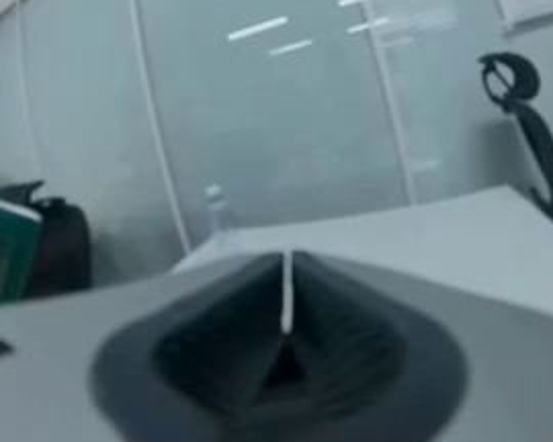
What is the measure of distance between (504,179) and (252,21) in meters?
1.241

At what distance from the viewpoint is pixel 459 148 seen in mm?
1072

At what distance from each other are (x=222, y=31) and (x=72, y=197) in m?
1.428

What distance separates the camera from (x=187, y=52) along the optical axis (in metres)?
1.239

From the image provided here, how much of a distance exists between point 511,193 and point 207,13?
4.481ft

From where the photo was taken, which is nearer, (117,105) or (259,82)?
(259,82)

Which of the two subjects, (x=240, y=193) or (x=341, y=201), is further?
(x=240, y=193)

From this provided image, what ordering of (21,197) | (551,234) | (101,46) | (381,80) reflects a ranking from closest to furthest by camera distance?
(551,234) < (21,197) < (381,80) < (101,46)

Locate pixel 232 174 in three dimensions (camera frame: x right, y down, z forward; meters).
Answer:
(-0.200, -0.201, 1.391)

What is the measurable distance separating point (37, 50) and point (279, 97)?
5.730 feet

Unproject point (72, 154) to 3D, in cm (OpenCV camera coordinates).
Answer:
(-125.1, -32.6, 168.9)

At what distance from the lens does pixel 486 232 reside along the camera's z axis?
649 mm

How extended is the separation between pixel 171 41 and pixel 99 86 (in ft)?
1.786

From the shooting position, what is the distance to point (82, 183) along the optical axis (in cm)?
173.3

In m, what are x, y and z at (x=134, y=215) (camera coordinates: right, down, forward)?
(-0.780, 0.004, 1.672)

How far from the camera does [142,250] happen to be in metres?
1.743

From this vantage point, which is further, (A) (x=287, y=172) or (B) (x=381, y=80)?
(A) (x=287, y=172)

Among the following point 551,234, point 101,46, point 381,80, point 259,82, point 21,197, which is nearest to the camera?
point 551,234

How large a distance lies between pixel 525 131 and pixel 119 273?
7.098 ft

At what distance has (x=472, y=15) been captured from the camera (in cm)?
85.7

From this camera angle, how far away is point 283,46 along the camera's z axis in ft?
3.631

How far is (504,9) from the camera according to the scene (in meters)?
0.806

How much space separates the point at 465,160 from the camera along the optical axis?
1083 mm
